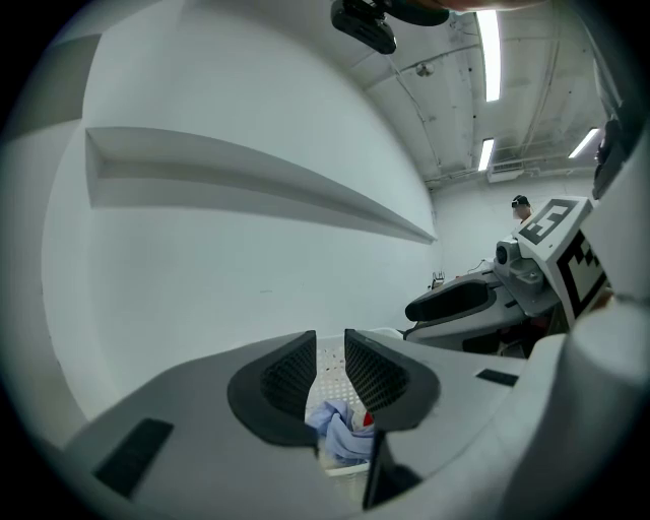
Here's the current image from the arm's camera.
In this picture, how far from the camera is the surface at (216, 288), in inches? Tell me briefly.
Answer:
The depth of the surface at (216, 288) is 16.1 in.
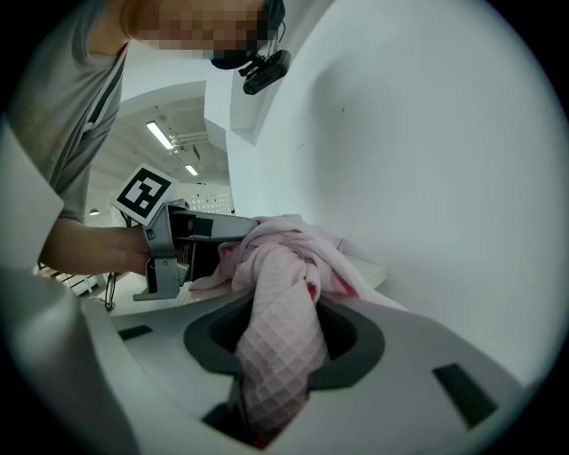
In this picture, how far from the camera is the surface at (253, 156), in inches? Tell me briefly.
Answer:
The depth of the surface at (253, 156) is 33.6 in.
